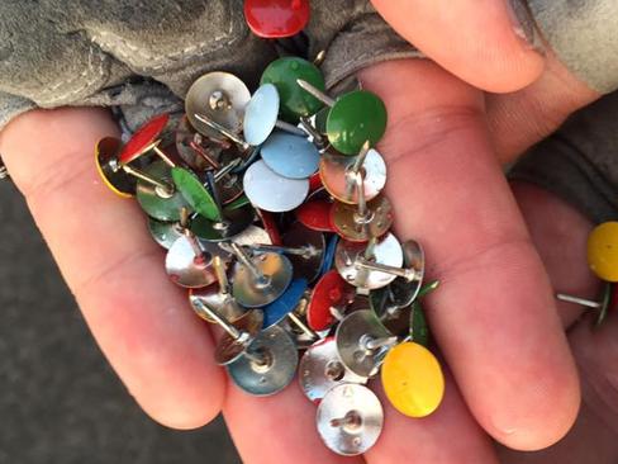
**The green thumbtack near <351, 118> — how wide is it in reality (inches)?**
0.4

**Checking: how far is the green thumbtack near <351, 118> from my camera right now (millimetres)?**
212

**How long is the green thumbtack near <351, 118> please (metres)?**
0.015

